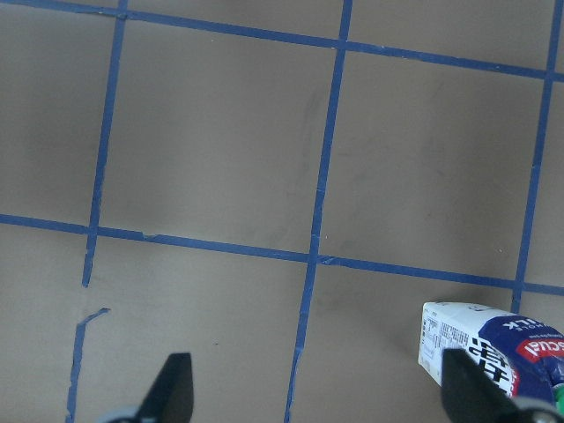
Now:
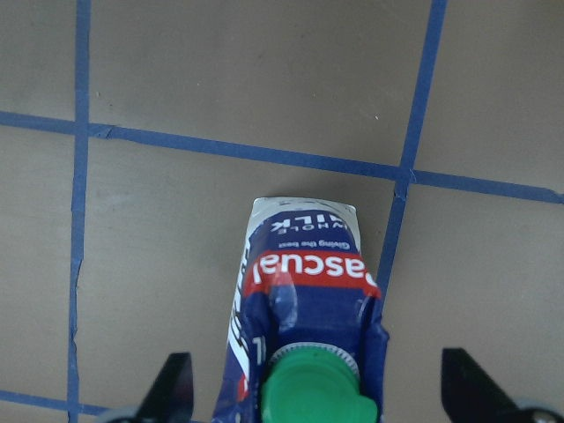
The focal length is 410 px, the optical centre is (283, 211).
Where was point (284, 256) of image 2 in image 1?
[539, 342]
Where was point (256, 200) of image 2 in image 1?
[425, 303]
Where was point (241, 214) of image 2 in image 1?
[414, 313]
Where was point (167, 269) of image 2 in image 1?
[362, 353]
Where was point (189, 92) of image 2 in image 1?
[384, 236]
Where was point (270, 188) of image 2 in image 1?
[432, 295]
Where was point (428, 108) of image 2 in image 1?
[531, 245]
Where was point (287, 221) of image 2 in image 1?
[513, 323]
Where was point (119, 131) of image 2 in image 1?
[337, 260]
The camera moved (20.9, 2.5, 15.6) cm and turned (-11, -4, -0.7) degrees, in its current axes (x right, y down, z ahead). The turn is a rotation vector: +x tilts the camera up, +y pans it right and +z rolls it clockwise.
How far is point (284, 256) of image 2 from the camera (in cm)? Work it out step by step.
Match in image 1: (539, 342)
Lens distortion: small
Corrected for the turn = (539, 342) rotated by (11, 4, 0.7) degrees = (567, 267)
Parallax in x = 567 - 284 = 283 px
Pixels from centre = 567 - 283 = 284 px
Depth = (focal length * move right - pixels from centre * move ahead) / parallax = (410 * 20.9 - 284 * 15.6) / 283 = (8569 - 4430.4) / 283 = 4138.6 / 283 = 14.6 cm
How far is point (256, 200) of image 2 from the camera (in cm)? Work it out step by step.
Match in image 1: (425, 303)
Lens distortion: small
Corrected for the turn = (425, 303) rotated by (11, 4, 0.7) degrees = (453, 226)
Parallax in x = 453 - 256 = 197 px
Pixels from centre = 453 - 283 = 170 px
Depth = (focal length * move right - pixels from centre * move ahead) / parallax = (410 * 20.9 - 170 * 15.6) / 197 = (8569 - 2652) / 197 = 5917 / 197 = 30.0 cm
